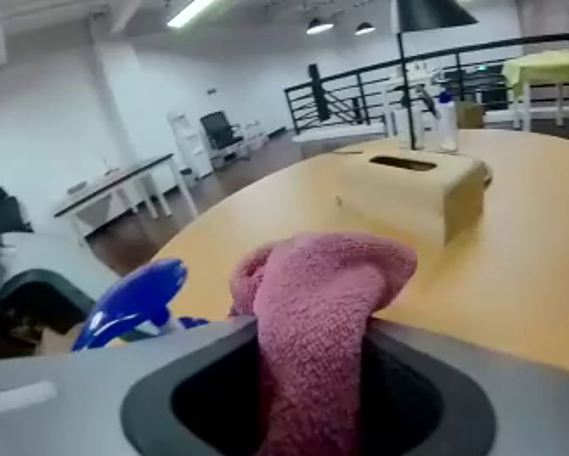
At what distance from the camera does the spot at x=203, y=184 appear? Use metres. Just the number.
3.88

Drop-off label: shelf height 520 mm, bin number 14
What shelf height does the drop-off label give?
520 mm

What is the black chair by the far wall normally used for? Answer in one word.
Sitting

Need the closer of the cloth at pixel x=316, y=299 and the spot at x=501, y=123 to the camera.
cloth at pixel x=316, y=299

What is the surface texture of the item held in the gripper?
It has a fuzzy, looped texture like terry towelling.

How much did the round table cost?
Can't tell from the photo.

